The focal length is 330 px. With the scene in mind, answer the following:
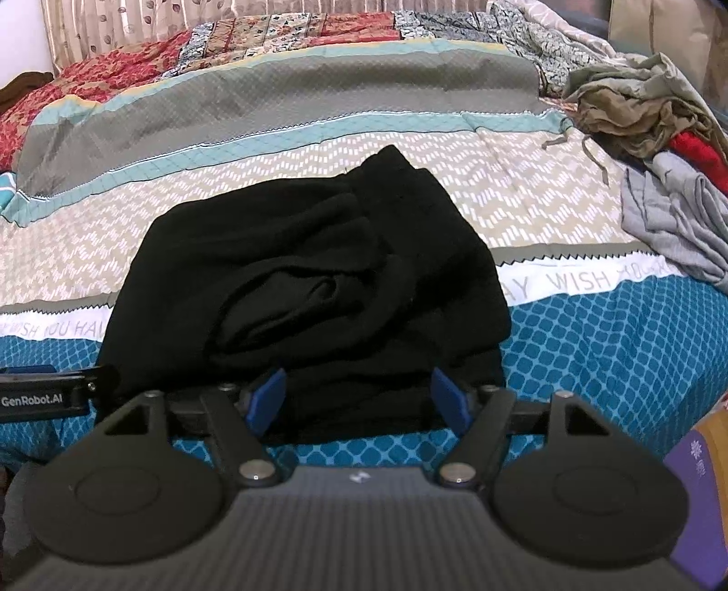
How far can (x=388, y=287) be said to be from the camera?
18.3 centimetres

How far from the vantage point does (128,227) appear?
37.5 centimetres

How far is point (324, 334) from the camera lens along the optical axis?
174mm

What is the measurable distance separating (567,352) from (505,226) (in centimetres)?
14.1

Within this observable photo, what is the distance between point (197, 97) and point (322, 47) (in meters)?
0.289

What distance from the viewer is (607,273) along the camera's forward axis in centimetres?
23.8

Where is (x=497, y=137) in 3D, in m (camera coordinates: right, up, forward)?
(0.204, 0.224, 0.426)

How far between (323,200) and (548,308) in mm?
183

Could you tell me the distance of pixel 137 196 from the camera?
1.416 feet

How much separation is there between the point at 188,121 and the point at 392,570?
30.37 inches

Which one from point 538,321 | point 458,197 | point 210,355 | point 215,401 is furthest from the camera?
point 458,197

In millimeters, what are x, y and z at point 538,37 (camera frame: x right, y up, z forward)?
(484, 681, 614)

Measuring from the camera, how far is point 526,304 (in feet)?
0.752

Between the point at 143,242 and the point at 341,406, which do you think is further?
the point at 143,242

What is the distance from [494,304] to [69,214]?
0.674 m

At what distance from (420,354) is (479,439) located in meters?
0.123

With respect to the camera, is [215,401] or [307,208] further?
[307,208]

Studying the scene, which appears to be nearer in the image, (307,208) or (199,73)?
(307,208)

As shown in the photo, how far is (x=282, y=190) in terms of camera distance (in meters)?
0.250

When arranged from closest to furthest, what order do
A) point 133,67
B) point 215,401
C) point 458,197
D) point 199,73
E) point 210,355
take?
point 215,401
point 210,355
point 458,197
point 199,73
point 133,67

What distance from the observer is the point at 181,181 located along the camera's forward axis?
17.47 inches

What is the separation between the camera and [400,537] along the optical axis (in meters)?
0.041

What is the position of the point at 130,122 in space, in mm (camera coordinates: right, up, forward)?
(-523, 395, 583)
